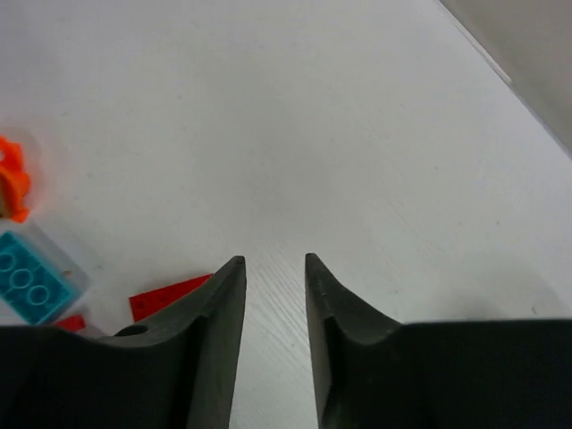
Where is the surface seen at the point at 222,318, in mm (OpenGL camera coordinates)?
(-18, -28, -97)

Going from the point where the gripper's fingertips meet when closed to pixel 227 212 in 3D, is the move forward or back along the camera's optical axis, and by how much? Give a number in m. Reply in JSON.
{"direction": "forward", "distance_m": 0.151}

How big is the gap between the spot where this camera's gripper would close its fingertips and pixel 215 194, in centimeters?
16.7

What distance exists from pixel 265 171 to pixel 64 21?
22.1 centimetres

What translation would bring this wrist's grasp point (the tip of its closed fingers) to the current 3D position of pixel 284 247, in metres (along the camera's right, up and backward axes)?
(0.002, -0.007, -0.155)

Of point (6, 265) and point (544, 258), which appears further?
point (544, 258)

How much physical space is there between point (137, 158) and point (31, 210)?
86 millimetres

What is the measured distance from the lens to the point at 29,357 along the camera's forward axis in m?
0.032

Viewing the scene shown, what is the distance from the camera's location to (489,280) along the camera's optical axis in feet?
1.130

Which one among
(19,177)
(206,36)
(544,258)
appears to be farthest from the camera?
(544,258)

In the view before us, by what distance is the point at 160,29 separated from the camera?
0.328 m

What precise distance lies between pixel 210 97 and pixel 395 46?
218 millimetres

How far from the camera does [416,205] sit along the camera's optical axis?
0.346 meters

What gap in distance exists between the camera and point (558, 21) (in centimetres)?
37.3

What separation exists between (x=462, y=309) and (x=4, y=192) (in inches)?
15.27

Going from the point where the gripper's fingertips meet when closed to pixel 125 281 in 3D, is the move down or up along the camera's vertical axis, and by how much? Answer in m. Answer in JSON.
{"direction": "down", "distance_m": 0.030}

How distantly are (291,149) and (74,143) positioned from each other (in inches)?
7.20

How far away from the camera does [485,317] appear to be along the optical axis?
0.333 m

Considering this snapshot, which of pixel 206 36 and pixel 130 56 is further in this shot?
pixel 206 36

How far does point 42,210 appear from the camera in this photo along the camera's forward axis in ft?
0.877

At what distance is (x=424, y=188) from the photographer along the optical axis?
1.159 ft

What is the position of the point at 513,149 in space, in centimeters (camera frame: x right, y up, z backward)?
(25.5, 7.6, -39.5)

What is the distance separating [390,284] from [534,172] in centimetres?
22.9

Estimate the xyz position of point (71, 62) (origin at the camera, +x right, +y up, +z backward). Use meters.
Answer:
(-0.187, 0.134, -0.301)

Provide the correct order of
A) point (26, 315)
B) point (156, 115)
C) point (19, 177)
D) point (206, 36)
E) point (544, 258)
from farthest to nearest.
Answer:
point (544, 258) > point (206, 36) > point (156, 115) > point (19, 177) > point (26, 315)

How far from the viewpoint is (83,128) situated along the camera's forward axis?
29.0cm

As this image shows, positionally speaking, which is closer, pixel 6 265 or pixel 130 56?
pixel 6 265
